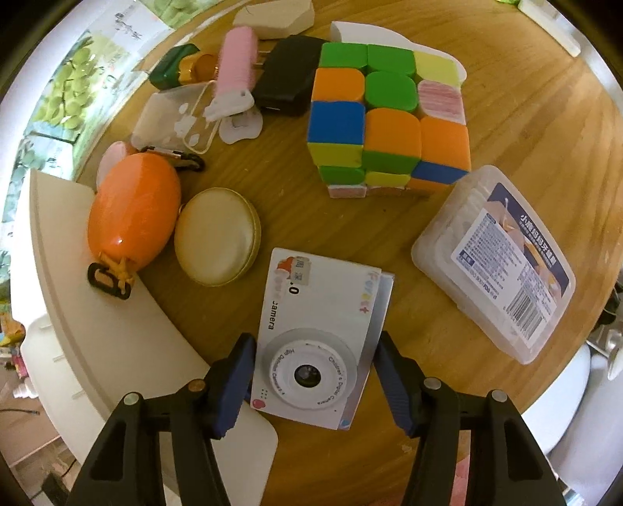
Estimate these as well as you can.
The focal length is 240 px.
- Say whether the spot at pixel [233, 359] sits closer to the lens than the spot at pixel [398, 297] does. Answer yes or no.
- yes
- Which is nearer to the camera, would you say: the spot at pixel [303, 358] or the spot at pixel [412, 432]?
- the spot at pixel [412, 432]
- Length of the straight line joining the spot at pixel [303, 358] and the spot at pixel [245, 290], in centimeters?
- 5.7 cm
